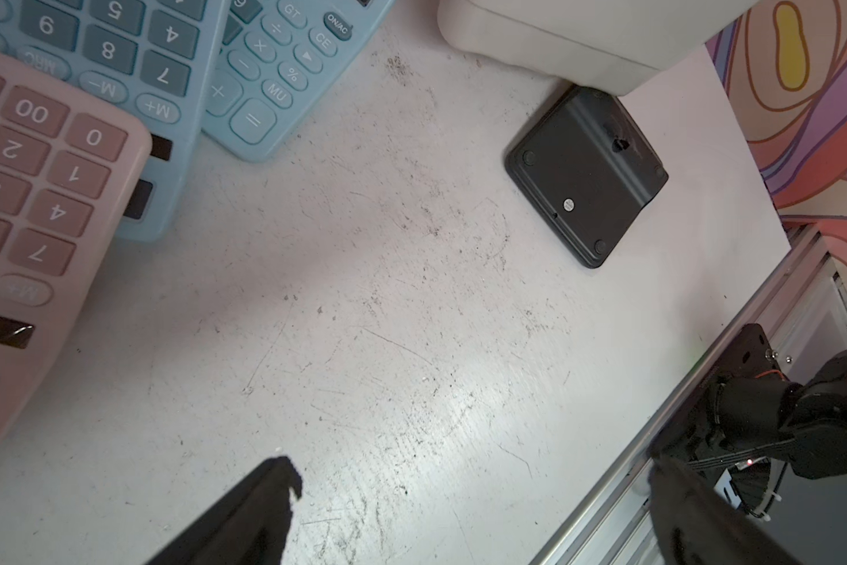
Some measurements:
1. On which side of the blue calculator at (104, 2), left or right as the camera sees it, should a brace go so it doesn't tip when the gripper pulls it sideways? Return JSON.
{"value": "right"}
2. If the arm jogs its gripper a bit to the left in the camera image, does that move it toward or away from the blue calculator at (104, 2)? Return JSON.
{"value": "toward"}
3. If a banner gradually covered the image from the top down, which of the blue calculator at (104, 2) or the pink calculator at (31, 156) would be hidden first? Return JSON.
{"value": "the blue calculator"}
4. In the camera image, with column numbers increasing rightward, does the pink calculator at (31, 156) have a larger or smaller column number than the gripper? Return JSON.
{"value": "smaller"}
